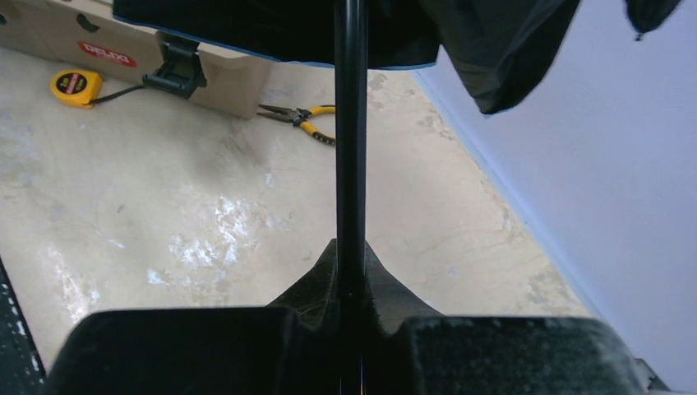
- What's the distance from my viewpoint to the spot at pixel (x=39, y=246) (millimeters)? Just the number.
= 458
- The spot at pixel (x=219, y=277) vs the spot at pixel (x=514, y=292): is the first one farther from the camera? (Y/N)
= N
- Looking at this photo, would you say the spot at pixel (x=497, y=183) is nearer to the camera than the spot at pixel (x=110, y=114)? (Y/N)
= N
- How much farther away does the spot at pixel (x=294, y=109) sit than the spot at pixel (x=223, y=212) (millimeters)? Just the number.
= 95
